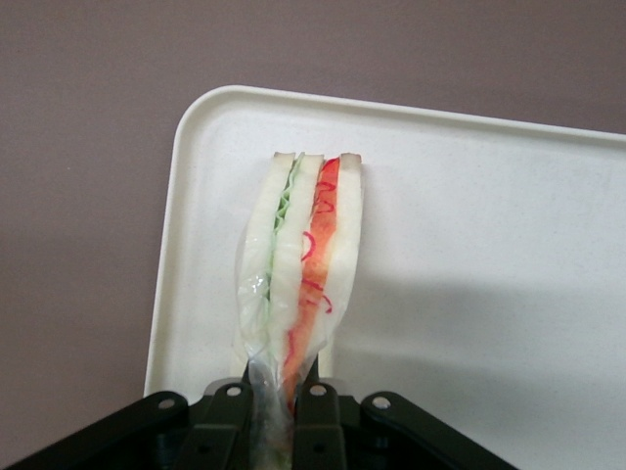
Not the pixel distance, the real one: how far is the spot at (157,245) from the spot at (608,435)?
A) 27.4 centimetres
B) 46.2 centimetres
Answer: A) 27.4 centimetres
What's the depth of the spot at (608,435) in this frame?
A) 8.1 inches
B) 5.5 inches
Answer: A) 8.1 inches
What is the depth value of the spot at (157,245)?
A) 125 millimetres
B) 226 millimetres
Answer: B) 226 millimetres
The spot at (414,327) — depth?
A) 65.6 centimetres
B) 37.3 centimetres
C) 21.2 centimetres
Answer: C) 21.2 centimetres
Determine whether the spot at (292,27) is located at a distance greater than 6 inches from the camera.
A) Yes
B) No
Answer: A) Yes
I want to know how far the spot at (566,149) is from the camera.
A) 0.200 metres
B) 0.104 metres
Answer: A) 0.200 metres
